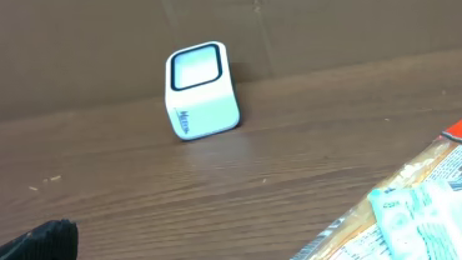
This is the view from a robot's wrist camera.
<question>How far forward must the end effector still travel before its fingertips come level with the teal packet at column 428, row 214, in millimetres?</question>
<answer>131 millimetres</answer>
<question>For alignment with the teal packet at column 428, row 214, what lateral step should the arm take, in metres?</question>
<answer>0.101 metres right</answer>
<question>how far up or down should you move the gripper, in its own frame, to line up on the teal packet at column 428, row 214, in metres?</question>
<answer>0.104 metres down</answer>
